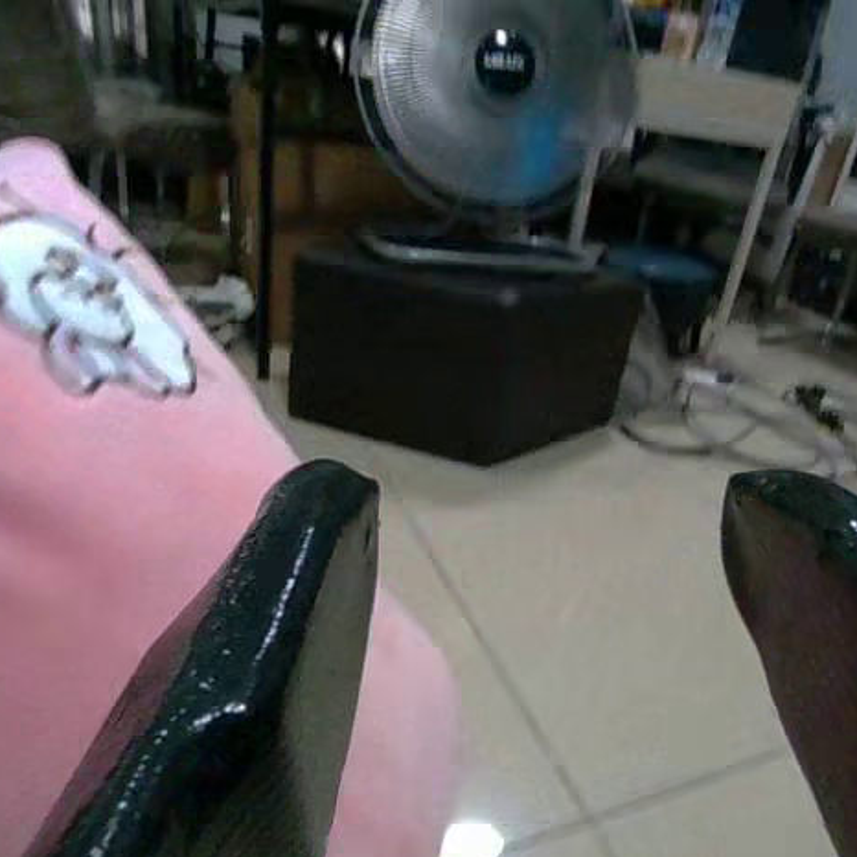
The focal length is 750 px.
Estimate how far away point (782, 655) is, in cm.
8.6
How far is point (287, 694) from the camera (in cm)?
6.2
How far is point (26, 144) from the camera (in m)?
0.314
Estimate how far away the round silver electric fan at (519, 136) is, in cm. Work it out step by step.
Real span ≈ 40.2 cm
Endpoints: (372, 136), (626, 136)
Apparent span = 626 - 372 = 254 px
Distance from the camera = focal length * real span / apparent span = 750 * 40.2 / 254 = 118.7 cm
